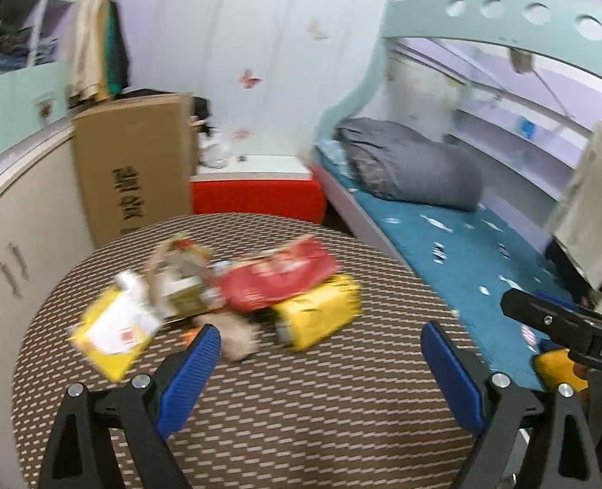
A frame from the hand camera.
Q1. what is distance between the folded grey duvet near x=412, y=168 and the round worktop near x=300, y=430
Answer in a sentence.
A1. I'd say 130.5 cm.

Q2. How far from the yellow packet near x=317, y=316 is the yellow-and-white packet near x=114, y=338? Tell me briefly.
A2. Estimated: 19.4 cm.

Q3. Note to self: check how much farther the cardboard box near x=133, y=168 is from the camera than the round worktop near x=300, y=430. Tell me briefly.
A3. Around 60.9 cm, I think.

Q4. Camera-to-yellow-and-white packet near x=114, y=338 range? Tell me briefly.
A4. Somewhere near 18.0 cm.

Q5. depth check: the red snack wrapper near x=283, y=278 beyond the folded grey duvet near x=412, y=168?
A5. No.

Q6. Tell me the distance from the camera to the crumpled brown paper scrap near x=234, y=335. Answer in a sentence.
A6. It's about 21.6 cm away.

